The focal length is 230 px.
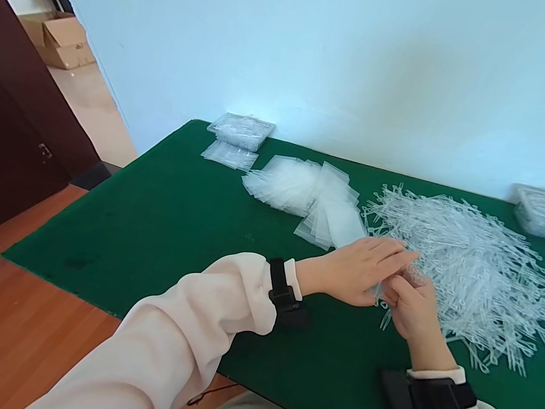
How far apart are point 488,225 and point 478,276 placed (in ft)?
0.601

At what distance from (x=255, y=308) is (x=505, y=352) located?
0.405 metres

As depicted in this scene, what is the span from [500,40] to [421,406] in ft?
2.928

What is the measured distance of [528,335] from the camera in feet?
1.244

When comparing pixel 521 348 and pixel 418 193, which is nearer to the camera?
pixel 521 348

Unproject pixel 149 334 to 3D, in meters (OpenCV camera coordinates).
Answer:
(-0.137, 0.144, 0.256)

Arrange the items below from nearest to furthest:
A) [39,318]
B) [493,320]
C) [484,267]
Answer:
[493,320] → [484,267] → [39,318]

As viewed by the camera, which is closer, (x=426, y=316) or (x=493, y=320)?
(x=426, y=316)

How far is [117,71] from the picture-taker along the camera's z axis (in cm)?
81.4

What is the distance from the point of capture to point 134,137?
1.008m

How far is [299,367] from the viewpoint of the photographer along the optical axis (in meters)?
0.444

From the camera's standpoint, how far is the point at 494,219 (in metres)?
0.553

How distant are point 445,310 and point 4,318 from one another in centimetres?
165.6

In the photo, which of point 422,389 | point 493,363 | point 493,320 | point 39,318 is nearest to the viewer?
point 422,389

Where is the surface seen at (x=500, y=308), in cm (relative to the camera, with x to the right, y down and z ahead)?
(40.0, 18.2, 40.3)

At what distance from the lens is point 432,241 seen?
18.80 inches

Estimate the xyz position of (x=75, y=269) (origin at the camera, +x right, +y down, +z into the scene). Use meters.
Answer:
(-0.372, 0.123, 0.433)

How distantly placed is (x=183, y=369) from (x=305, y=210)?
36.7cm

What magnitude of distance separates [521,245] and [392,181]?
0.974ft

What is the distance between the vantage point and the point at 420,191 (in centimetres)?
62.2

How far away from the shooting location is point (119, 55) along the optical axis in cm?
78.2

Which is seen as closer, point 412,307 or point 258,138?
point 412,307

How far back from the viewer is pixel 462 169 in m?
0.621
